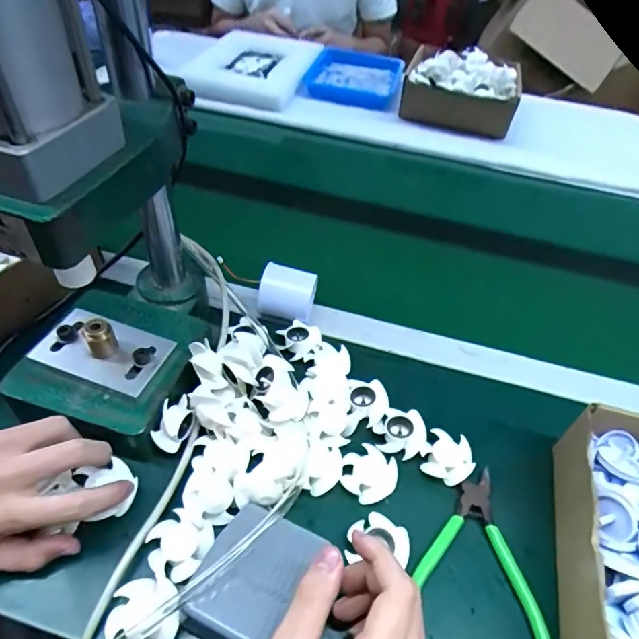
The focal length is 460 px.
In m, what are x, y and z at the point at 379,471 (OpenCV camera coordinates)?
(0.048, 0.122, 0.375)

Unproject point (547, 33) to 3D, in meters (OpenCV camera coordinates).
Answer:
(0.655, -0.823, 1.336)

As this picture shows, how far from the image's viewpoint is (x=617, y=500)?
0.315m

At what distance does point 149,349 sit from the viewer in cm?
38.3

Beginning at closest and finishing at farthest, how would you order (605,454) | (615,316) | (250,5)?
(605,454) < (615,316) < (250,5)

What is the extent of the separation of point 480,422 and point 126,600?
1.019ft

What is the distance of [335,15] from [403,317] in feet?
2.757

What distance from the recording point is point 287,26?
0.990 meters

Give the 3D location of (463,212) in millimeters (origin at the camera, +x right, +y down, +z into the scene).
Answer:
(267, -199, 861)

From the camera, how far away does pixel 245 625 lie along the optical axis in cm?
27.9

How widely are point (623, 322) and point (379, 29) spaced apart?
95.1 cm

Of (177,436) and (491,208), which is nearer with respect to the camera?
(177,436)

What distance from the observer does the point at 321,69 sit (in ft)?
2.971

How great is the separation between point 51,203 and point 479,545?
36.1cm

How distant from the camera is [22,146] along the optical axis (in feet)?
0.691

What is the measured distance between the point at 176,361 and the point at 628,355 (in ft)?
1.731

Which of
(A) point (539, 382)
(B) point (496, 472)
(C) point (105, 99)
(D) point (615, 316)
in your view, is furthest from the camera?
(D) point (615, 316)

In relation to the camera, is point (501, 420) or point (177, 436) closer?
point (177, 436)

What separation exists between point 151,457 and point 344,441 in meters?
0.157

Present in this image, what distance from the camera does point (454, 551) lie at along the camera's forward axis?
34.6 cm

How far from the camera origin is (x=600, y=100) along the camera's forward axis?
4.690 feet

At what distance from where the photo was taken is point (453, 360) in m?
0.475

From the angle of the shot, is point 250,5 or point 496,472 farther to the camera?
point 250,5
